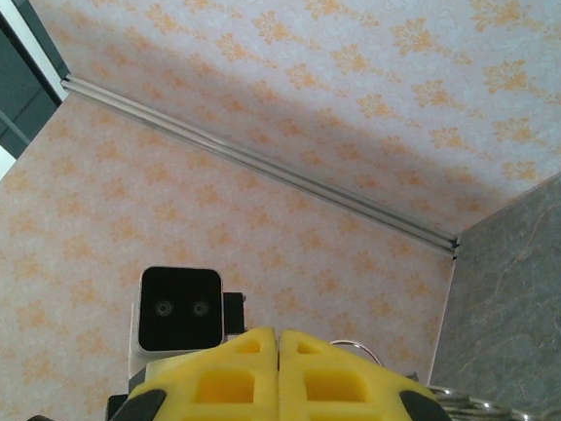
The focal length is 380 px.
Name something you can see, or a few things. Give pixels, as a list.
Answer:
- ring (357, 345)

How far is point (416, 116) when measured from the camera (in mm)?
576

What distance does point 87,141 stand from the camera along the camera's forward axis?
845 mm

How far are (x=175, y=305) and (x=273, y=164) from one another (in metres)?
0.680

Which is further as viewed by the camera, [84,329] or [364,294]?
[364,294]

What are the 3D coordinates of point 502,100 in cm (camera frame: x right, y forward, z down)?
(29.0, 49.1, -14.4)

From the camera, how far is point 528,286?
0.512 m

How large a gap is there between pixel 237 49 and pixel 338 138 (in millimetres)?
238

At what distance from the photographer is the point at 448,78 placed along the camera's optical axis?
49.4cm

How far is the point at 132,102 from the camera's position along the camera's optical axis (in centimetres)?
86.0

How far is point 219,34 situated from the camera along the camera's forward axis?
0.587 m

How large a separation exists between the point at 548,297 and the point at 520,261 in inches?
3.54

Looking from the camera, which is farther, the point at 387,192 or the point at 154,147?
the point at 154,147

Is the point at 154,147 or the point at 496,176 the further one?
the point at 154,147

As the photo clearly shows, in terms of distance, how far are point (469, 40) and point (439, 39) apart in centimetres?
3.4

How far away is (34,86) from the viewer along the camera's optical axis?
2.757 m

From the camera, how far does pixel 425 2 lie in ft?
1.376

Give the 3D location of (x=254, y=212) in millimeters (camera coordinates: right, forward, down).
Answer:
(-56, 833, 5)
